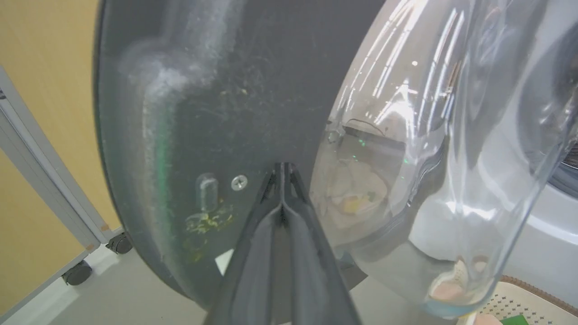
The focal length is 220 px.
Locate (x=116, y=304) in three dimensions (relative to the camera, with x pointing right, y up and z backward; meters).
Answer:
(-0.438, -0.383, -0.552)

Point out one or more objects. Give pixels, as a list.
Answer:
- small screw (240, 182)

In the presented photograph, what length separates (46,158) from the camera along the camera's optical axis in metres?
0.406

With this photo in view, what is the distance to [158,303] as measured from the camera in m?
0.546

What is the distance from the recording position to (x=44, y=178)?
0.412 meters

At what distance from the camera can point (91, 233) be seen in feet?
1.667

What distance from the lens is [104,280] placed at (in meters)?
0.612

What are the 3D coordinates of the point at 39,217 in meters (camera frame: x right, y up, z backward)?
(-0.501, -0.123, -0.424)

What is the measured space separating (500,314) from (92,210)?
885 millimetres

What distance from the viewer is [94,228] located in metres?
0.507

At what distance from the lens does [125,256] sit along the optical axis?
2.230 feet

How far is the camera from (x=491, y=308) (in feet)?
1.305

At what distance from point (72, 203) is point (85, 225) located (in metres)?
0.067
